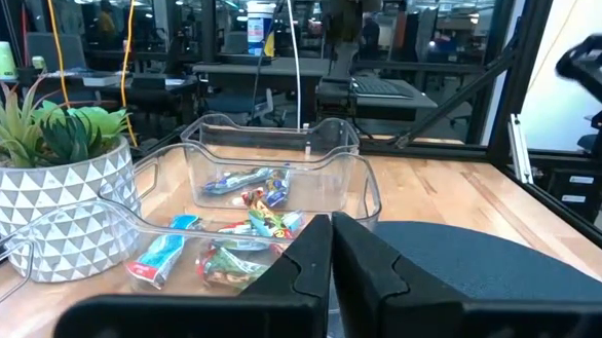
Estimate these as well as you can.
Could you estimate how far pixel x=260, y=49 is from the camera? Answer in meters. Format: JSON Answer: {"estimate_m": 1.393}
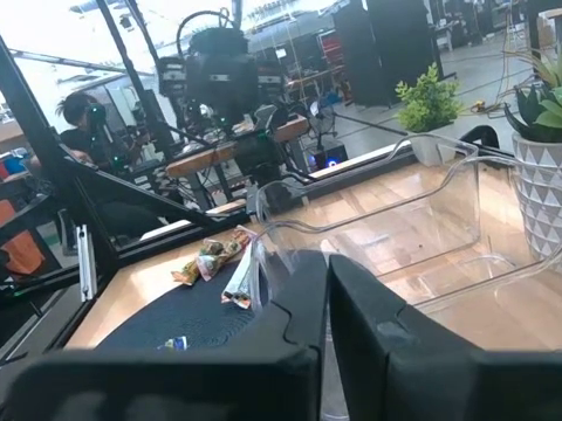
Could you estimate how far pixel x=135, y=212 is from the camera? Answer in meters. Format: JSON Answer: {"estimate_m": 0.790}
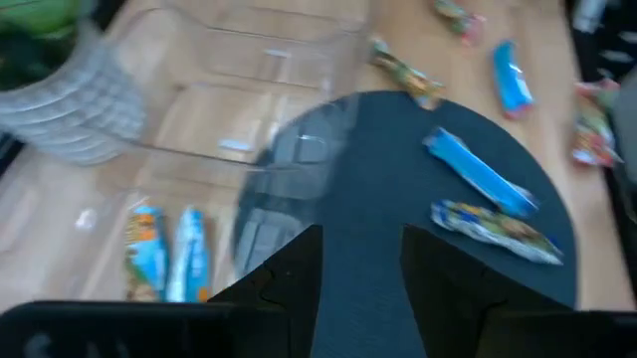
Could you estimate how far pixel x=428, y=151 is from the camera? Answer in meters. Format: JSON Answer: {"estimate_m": 0.412}
